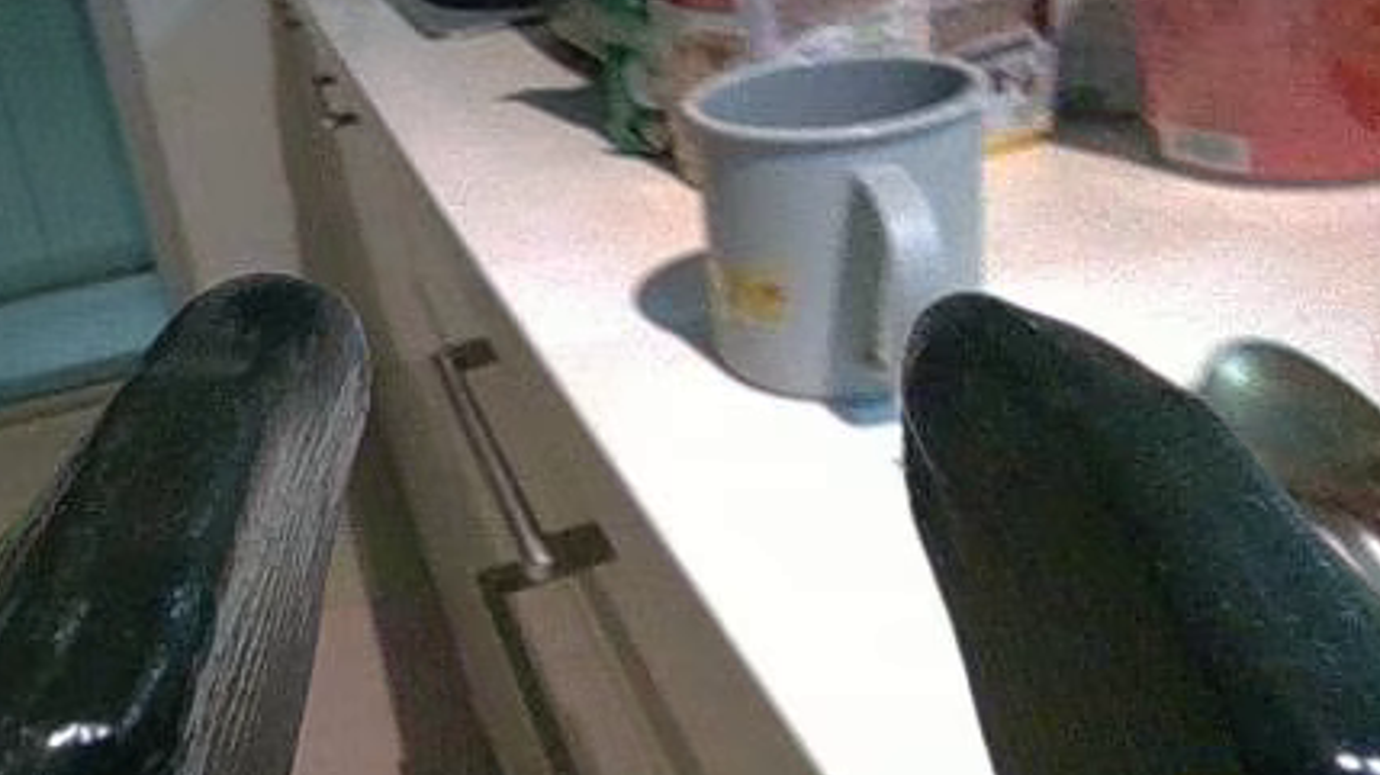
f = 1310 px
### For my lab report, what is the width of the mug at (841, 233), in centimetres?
7.5 cm.

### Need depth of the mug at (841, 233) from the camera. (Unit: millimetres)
339 mm.

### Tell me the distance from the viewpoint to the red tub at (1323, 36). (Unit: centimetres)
42.8 cm.

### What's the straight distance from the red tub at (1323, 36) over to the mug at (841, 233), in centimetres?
21.1 cm.

